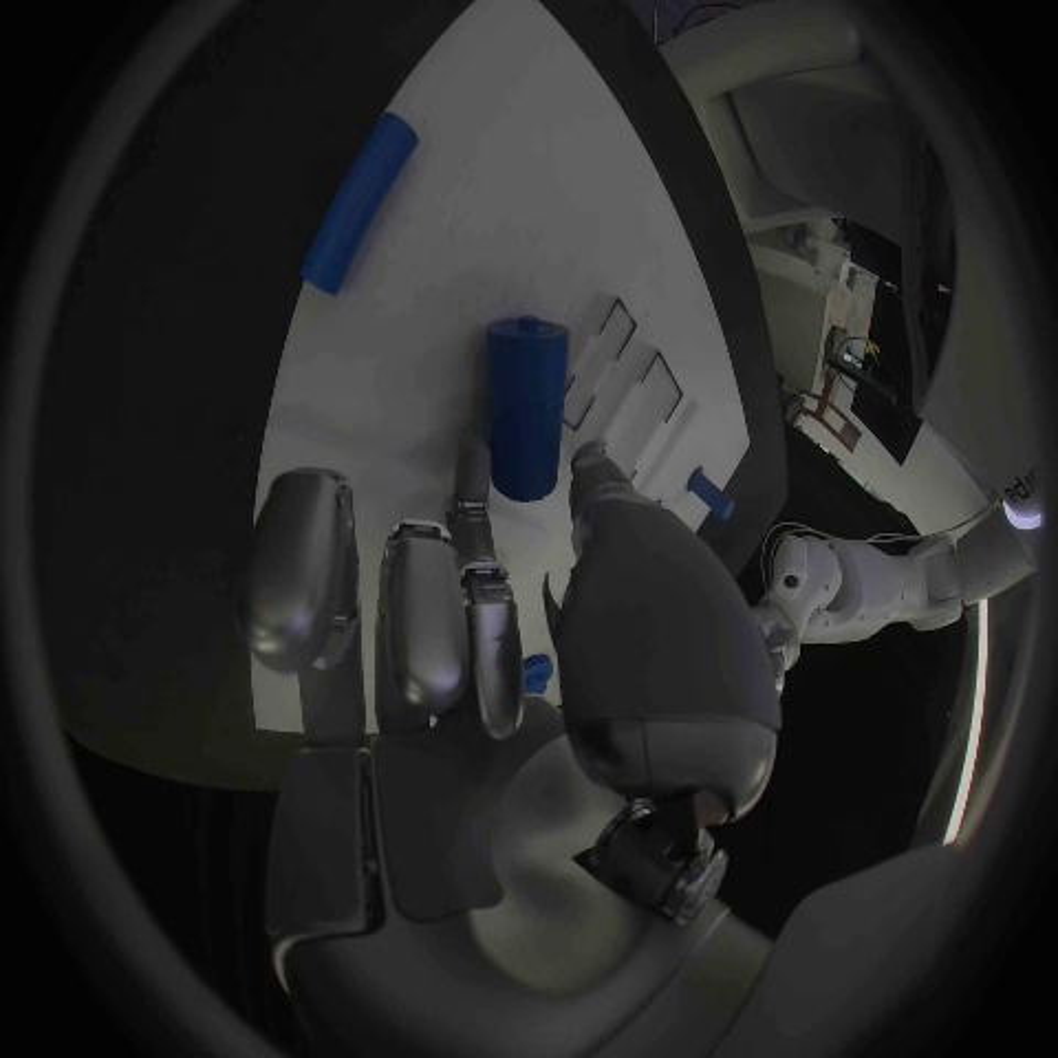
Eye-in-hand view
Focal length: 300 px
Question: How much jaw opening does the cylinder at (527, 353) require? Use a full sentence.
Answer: The breadth of the cylinder at (527, 353) is about 0.028 metres.

